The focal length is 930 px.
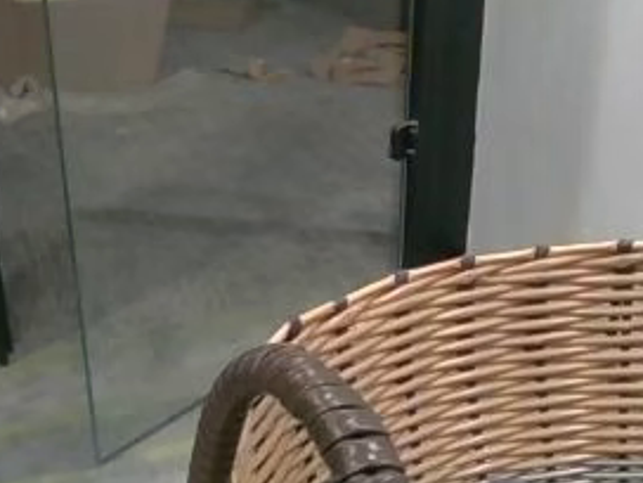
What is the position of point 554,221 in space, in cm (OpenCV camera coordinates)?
(48.6, -4.2, 191.0)

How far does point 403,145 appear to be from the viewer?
2.050 m

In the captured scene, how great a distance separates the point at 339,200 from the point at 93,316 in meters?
0.631

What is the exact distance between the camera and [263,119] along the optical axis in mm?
1694

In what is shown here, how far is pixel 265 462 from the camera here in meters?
0.320

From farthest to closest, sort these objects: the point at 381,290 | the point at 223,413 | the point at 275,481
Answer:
the point at 381,290 → the point at 275,481 → the point at 223,413

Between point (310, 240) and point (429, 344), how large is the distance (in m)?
1.511

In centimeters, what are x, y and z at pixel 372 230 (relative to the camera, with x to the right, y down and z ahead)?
(11.5, -2.4, 206.5)

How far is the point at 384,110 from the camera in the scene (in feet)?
6.492

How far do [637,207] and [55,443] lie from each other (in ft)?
3.685

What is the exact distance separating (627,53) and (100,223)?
961mm

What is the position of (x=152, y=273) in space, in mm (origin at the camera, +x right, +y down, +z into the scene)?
(-282, 54, 1582)

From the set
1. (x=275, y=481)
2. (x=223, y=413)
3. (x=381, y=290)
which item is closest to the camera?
(x=223, y=413)

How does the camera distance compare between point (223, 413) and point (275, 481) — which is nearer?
point (223, 413)

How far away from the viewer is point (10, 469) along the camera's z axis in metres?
1.569

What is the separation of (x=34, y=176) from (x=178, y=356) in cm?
42.9

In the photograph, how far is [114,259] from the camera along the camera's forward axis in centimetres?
150.3

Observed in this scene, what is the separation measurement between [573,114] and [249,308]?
2.420 feet

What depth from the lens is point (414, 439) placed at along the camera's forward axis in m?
0.395

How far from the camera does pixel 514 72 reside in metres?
1.940

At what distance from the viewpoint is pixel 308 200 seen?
186.1 cm

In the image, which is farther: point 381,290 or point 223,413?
point 381,290
